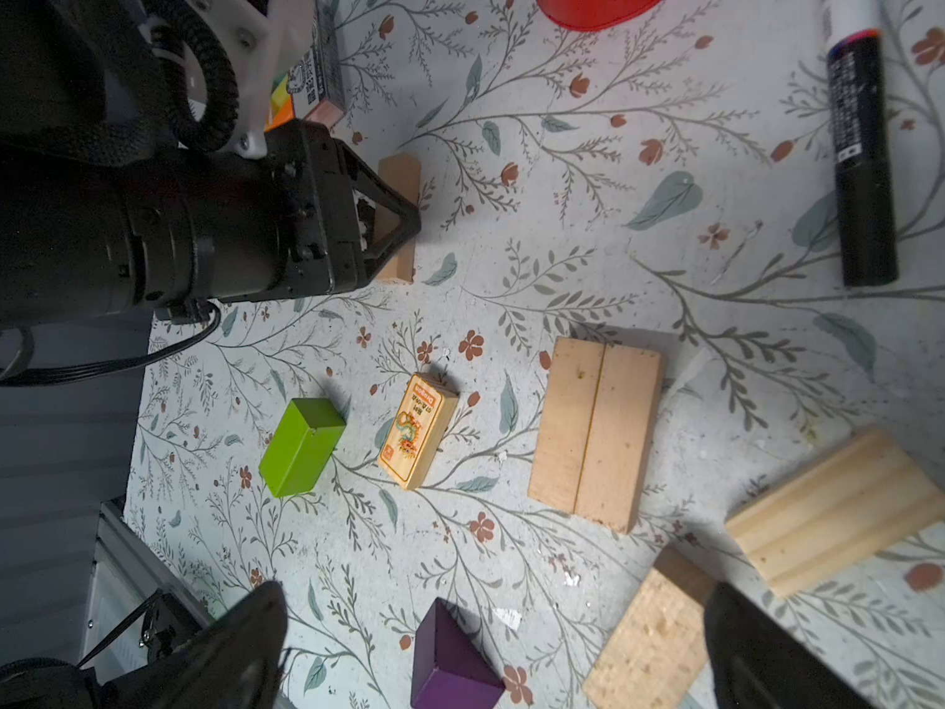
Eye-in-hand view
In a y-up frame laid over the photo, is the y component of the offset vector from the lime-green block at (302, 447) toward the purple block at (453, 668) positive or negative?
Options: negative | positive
negative
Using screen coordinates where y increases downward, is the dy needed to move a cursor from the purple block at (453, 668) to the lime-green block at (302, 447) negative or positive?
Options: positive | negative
negative
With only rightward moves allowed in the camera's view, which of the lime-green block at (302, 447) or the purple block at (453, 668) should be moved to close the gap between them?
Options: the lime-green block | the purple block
the lime-green block
